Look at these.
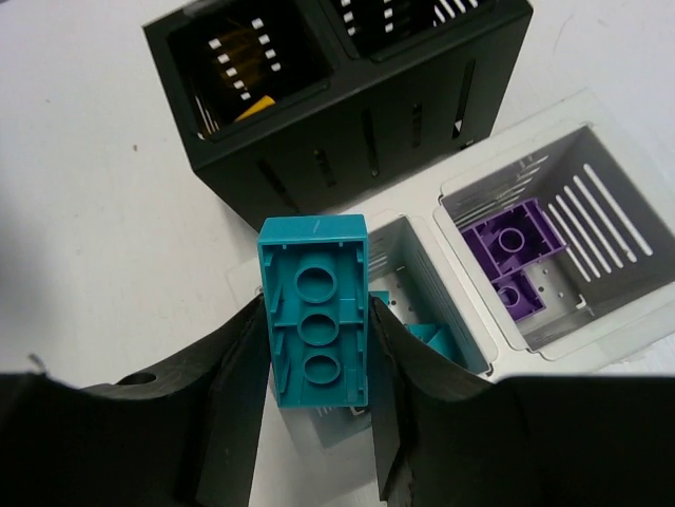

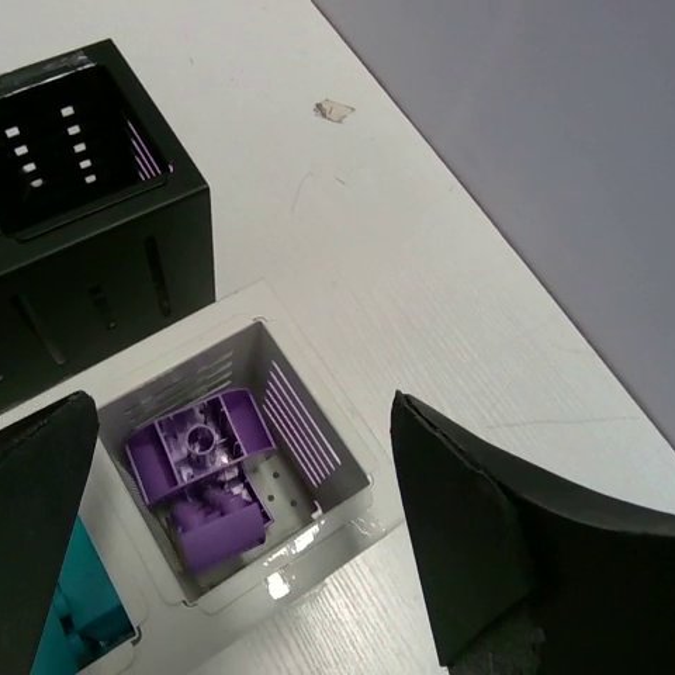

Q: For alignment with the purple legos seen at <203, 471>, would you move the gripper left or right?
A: Left.
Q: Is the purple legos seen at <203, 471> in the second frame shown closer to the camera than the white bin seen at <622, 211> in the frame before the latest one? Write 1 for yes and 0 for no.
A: 0
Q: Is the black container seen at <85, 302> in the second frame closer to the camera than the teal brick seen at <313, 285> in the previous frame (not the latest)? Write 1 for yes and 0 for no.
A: 0
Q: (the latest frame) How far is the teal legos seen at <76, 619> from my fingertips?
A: Approx. 12.5 centimeters.
